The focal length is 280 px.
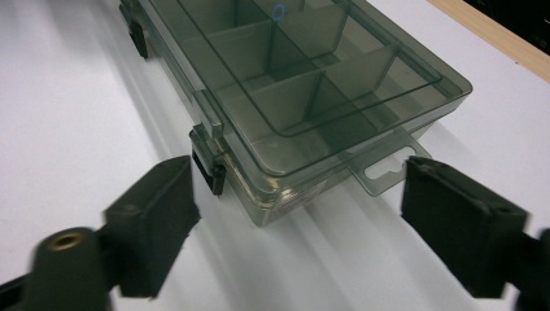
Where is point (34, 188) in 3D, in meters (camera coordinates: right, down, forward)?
(-0.118, 0.016, 0.138)

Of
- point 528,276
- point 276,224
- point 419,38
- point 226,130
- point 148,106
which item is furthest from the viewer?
point 419,38

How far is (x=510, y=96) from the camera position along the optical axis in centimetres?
22.6

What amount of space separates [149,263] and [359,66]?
15.3 centimetres

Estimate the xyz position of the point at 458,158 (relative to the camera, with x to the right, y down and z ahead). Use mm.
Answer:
(121, 2, 183)

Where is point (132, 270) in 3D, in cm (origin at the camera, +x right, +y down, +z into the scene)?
(-3.3, 2.6, 6.5)

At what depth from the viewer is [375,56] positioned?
170 mm

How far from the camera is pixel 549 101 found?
0.227m

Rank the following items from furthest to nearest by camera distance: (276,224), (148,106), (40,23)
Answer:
(40,23), (148,106), (276,224)

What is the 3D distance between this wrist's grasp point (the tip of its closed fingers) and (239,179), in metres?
0.025

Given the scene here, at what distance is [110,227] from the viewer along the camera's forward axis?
0.062m

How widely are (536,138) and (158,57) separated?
0.908 ft

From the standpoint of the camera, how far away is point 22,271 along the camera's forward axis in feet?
0.379

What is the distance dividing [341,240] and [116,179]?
121mm

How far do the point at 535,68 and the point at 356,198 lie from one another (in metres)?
0.286

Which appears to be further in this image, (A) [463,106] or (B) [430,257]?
(A) [463,106]

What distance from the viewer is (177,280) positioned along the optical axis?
0.124 metres

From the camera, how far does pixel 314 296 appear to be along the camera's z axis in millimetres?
127

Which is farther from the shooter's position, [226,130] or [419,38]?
[419,38]

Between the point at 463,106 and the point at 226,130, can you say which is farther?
the point at 463,106

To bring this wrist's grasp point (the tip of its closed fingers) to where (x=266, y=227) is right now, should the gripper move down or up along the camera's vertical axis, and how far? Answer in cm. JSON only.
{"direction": "down", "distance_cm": 2.8}

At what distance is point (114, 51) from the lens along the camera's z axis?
0.648ft

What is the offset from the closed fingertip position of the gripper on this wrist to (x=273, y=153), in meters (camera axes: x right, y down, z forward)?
(-0.009, -0.010, 0.050)

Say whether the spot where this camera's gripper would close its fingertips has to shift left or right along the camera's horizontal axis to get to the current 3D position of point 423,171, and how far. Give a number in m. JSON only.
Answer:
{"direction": "right", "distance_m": 0.036}

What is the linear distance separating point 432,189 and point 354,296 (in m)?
0.074

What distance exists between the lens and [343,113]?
0.486ft
